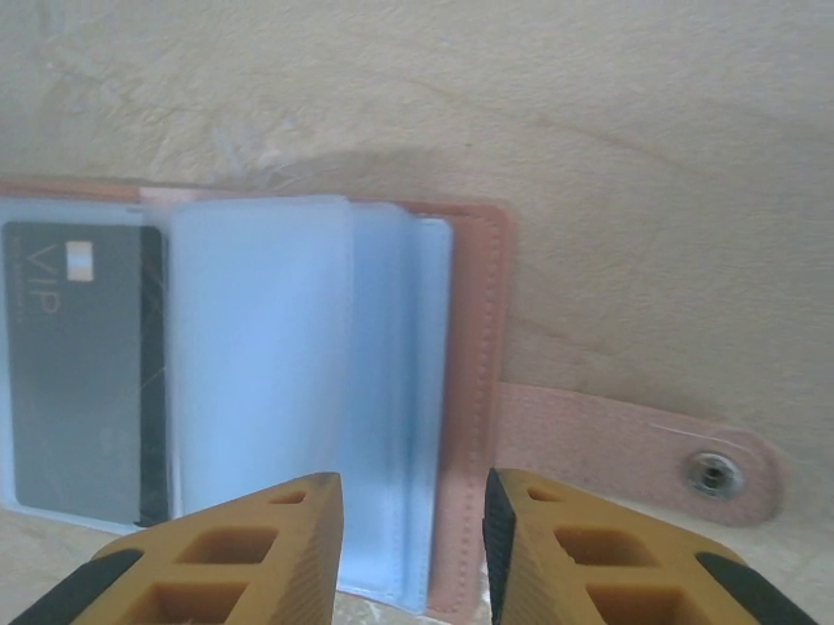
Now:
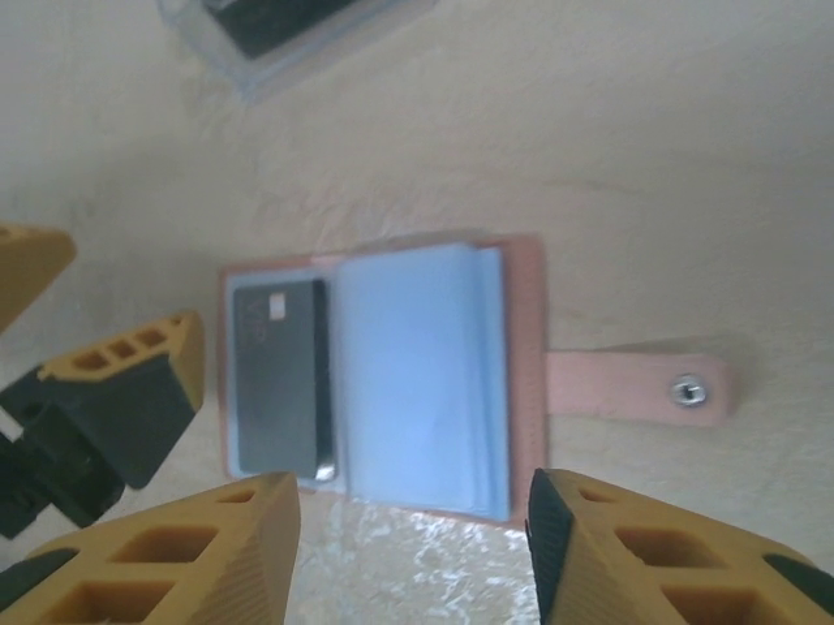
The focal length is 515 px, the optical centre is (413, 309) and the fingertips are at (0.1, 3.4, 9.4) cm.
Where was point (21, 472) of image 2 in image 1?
out of view
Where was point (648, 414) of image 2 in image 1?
[643, 492]
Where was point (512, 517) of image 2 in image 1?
[429, 605]
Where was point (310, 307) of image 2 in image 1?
[136, 269]
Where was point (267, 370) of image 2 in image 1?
[63, 358]
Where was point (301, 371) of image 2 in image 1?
[119, 365]
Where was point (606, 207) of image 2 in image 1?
[620, 178]
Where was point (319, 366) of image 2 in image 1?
[149, 359]
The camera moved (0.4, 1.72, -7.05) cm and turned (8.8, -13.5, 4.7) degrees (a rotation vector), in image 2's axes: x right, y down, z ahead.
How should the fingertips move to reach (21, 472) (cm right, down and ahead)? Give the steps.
Same point in image 1: out of view, so can't triangulate
Depth by eye ≈ 17.7 cm
Right of the camera ≈ -13.6 cm
Down from the camera ≈ 5.7 cm
From the fingertips = (right, down, depth) − fingertips = (-13.6, 5.7, 17.7) − (0.1, 3.4, 9.4) = (-13.7, 2.3, 8.3) cm
Between the fingers? no
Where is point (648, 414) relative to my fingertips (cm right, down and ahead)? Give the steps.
Same point in image 1: (643, 492)
Lens distortion: small
Corrected for the turn = (643, 492) rotated by (-8.8, 13.5, -4.7) degrees = (858, 596)
Disparity in x = 858 − 648 = 210 px
Pixels from centre = 858 − 413 = 445 px
Depth = (focal length × move right − pixels from centre × move ahead) / disparity = (515 × 0.4 − 445 × (-7.05)) / 210 = (206 − (-3137.25)) / 210 = 3343.25 / 210 = 15.9 cm
Right of the camera = (x − centre x) × depth / focal length = (648 − 413) × 15.9 / 515 = 7.3 cm
Down from the camera = (y − centre y) × depth / focal length = (414 − 309) × 15.9 / 515 = 3.2 cm
From the fingertips = (right, down, depth) − fingertips = (7.3, 3.2, 15.9) − (0.1, 3.4, 9.4) = (7.2, -0.2, 6.5) cm
Between the fingers? no
